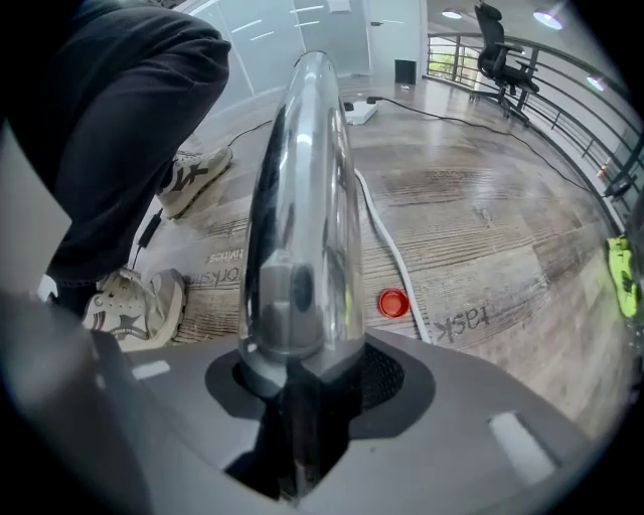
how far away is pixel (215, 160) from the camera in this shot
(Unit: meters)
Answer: roughly 0.373 m
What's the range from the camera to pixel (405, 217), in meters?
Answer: roughly 0.215 m
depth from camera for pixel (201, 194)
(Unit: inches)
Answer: roughly 15.1 in
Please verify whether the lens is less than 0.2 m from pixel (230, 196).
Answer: no
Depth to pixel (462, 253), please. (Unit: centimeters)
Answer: roughly 17.3 cm
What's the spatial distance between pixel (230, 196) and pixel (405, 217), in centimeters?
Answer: roughly 38.6 cm
